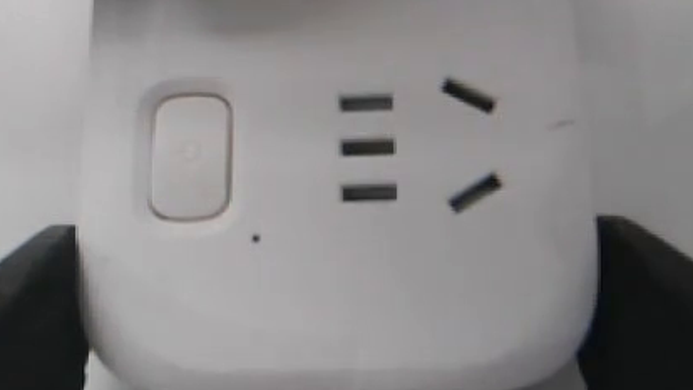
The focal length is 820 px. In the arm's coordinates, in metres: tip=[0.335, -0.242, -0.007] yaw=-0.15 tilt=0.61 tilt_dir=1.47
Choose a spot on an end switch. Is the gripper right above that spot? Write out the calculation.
End switch: pixel (189, 158)
Where the gripper would land: (338, 314)
Gap right in the picture ≈ -0.020 m
Gap up in the picture ≈ 0.020 m
Picture right, in the arm's axes = (cos(yaw), sin(yaw)) = (cos(-0.15), sin(-0.15)) = (0.989, -0.149)
Picture up, in the arm's axes = (-sin(yaw), cos(yaw)) = (0.149, 0.989)
Move = gap right × picture right + gap up × picture up = -0.020 × (0.989, -0.149) + 0.020 × (0.149, 0.989) = (-0.017, 0.023) m
New position = tip + move = (0.335, -0.242) + (-0.017, 0.023) = (0.318, -0.219) m
Distance to move = √((-0.017)² + 0.023²) = 0.029 m
Lined up (within 0.02 m)? 0.029 ≥ 0.02, so no
